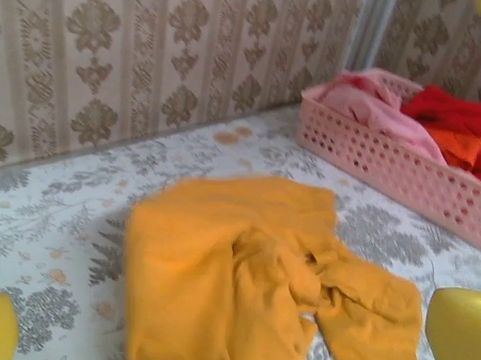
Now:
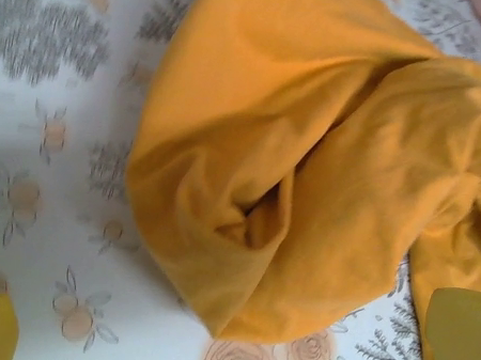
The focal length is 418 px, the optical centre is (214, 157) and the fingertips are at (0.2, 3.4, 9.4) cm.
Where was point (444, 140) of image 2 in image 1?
[270, 269]
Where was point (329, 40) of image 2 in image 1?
[205, 239]
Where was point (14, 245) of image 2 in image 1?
out of view
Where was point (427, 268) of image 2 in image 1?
[335, 337]
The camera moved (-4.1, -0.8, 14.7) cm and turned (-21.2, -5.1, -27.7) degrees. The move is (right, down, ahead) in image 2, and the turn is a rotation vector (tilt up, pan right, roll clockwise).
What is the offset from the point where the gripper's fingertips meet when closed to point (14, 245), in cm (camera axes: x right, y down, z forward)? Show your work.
In image 1: out of view, so can't triangulate
Estimated depth ~ 17.4 cm
Right of the camera = (x - centre x) * depth / focal length = (14 - 214) * 17.4 / 418 = -8.3 cm
Down from the camera = (y - centre y) * depth / focal length = (245 - 157) * 17.4 / 418 = 3.7 cm
Offset = (right, down, depth) - fingertips = (-8.3, 3.7, 17.4) - (0.2, 3.4, 9.4) = (-8.5, 0.3, 8.0) cm
If I closed now, would that point be between the fingertips? no
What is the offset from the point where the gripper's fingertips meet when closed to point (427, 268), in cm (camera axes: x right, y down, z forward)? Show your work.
In image 1: (335, 337)
Lens distortion: small
Without the rotation = (335, 337) rotated by (21.2, 5.1, 27.7) degrees = (305, 220)
Shift in x = 305 - 427 = -122 px
Pixels from centre = 305 - 214 = 91 px
Depth = (focal length * move right - pixels from centre * move ahead) / shift = (418 * (-4.1) - 91 * 14.7) / (-122) = (-1713.8 - 1337.7) / (-122) = -3051.5 / (-122) = 25.0 cm
Right of the camera ~ 12.9 cm
Down from the camera ~ 6.7 cm
Offset = (right, down, depth) - fingertips = (12.9, 6.7, 25.0) - (0.2, 3.4, 9.4) = (12.7, 3.3, 15.6) cm
If I closed now, would that point be between the fingertips? no
